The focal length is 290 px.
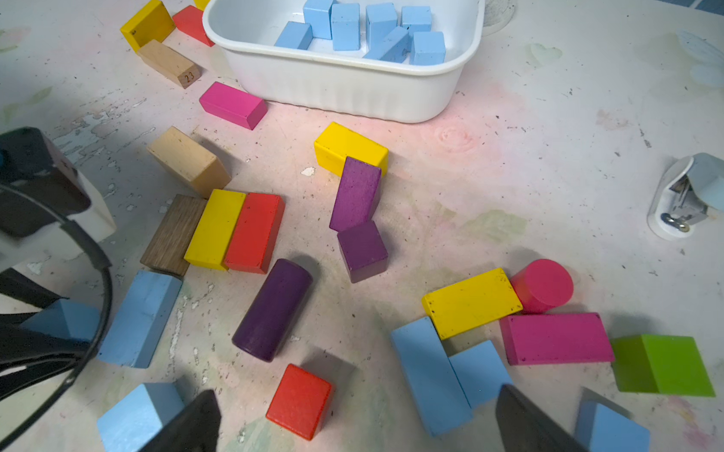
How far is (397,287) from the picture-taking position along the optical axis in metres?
0.219

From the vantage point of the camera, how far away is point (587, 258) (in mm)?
229

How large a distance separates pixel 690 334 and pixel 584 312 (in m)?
0.067

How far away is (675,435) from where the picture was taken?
180 millimetres

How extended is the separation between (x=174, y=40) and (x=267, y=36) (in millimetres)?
118

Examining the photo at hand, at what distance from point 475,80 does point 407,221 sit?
0.581 feet

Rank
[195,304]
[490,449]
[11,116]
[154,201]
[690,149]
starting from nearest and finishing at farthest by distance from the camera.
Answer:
1. [490,449]
2. [195,304]
3. [154,201]
4. [690,149]
5. [11,116]

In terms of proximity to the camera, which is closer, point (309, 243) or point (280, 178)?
point (309, 243)

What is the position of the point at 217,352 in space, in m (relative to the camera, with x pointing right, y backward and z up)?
(-0.103, -0.199, -0.084)

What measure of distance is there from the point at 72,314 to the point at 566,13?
55.3 cm

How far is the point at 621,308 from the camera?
21.2 centimetres

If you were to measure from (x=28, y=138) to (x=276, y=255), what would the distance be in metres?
0.146

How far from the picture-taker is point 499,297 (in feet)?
0.654

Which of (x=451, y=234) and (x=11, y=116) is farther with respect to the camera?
(x=11, y=116)

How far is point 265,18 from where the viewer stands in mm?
343

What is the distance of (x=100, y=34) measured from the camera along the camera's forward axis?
1.186 feet

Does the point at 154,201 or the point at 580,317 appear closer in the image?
the point at 580,317

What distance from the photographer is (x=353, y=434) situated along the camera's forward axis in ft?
0.586

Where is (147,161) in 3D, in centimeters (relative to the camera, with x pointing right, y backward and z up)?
(-20.7, -27.2, 5.8)

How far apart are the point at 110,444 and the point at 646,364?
308 mm

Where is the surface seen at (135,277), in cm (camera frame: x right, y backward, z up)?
(-16.8, -20.6, -3.6)

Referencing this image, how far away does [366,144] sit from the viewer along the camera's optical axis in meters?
0.242

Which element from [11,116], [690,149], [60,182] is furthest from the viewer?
[11,116]
